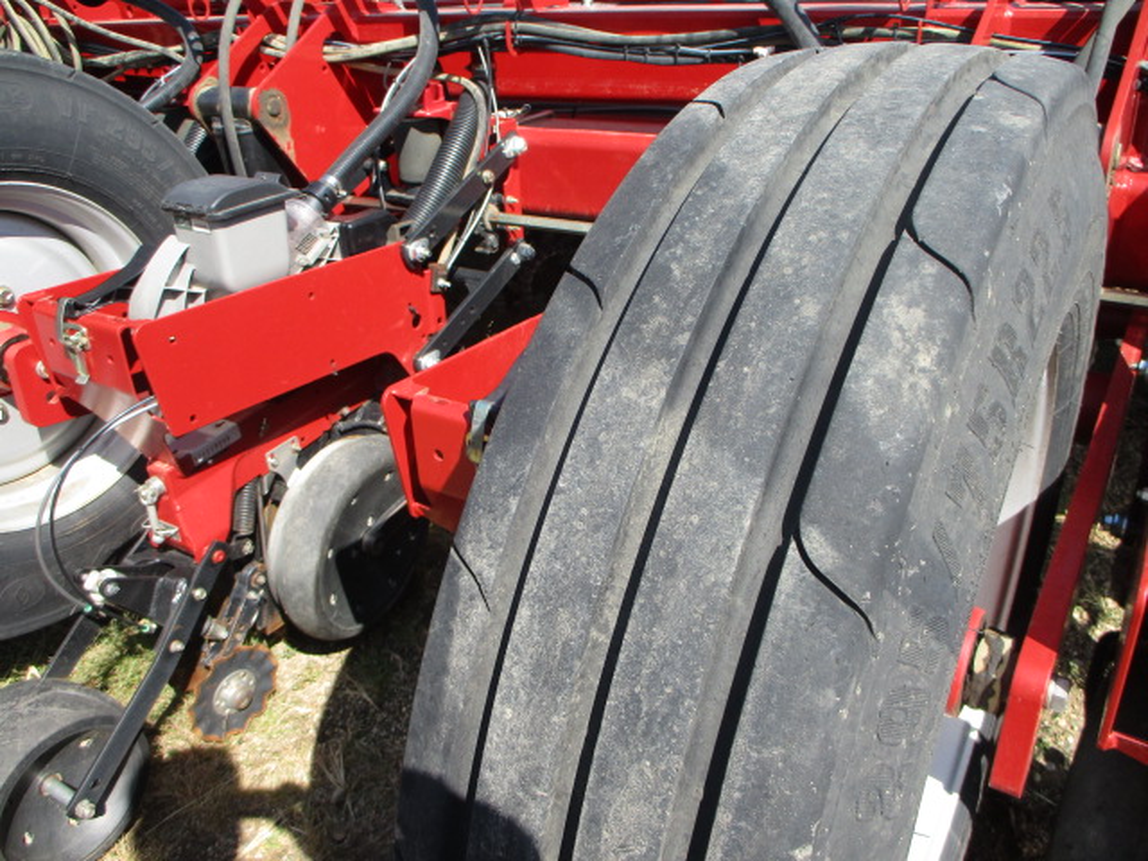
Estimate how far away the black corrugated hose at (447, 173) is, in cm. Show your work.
Endpoints: (474, 94), (408, 239)
Real size ≈ 38.7 cm
Size in pixels = √((474 − 408)² + (239 − 94)²) = 159 px
Focal length ≈ 940 px
Distance = focal length × real size / size in pixels = 940 × 38.7 / 159 = 228.8 cm
